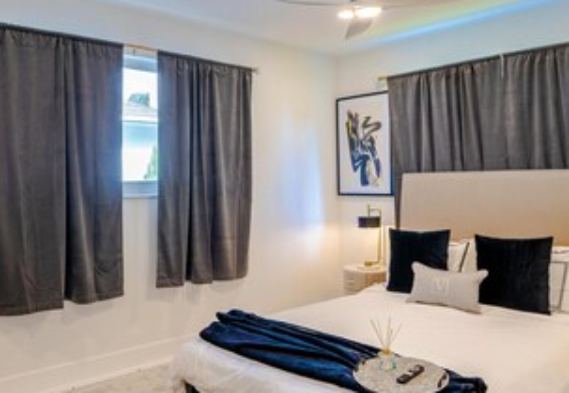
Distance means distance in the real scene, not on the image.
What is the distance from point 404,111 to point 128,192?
2.51m

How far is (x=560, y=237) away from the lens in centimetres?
366

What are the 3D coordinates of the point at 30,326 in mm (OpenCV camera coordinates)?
(-1693, 862, 3443)

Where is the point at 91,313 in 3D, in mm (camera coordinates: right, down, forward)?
(-1393, 835, 3718)

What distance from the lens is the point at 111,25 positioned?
380 cm

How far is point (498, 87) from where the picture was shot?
4107 millimetres

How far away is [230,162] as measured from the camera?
442 cm

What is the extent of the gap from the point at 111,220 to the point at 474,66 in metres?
3.09

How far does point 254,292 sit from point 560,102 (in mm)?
2913

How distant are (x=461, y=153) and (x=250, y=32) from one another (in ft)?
6.85

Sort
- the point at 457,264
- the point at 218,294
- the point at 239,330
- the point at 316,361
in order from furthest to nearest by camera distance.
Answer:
the point at 218,294 > the point at 457,264 > the point at 239,330 > the point at 316,361

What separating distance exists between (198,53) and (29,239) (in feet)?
6.54

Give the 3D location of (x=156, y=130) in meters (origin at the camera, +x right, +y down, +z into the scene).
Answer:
(-1.01, -0.52, 4.07)

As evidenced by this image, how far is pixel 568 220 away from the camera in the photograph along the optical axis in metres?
3.65

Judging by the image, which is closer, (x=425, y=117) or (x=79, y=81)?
(x=79, y=81)

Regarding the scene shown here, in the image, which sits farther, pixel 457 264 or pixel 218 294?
pixel 218 294

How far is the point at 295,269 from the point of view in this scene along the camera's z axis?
512cm

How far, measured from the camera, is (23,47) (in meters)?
3.30

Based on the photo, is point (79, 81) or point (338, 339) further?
point (79, 81)

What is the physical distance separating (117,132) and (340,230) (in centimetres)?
268

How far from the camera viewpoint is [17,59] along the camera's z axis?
3273 millimetres

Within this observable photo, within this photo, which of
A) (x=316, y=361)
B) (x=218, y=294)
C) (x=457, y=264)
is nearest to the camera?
(x=316, y=361)

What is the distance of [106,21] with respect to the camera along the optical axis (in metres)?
3.77
